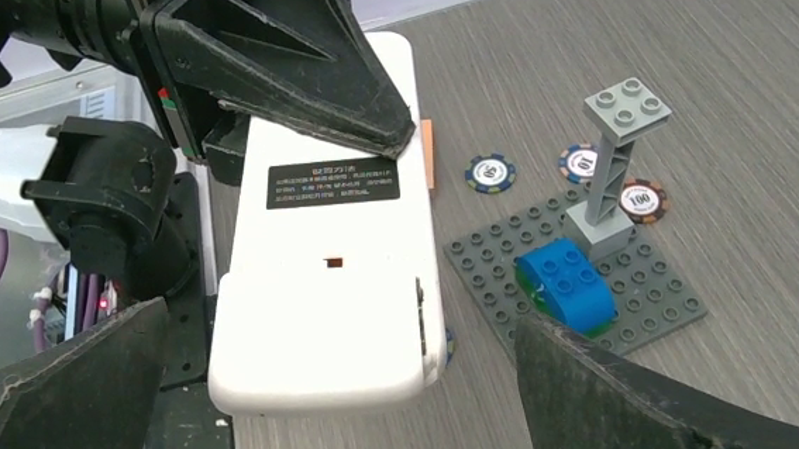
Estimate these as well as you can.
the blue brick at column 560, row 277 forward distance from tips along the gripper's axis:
145 mm.
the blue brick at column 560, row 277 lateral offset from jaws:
Right 132 mm.
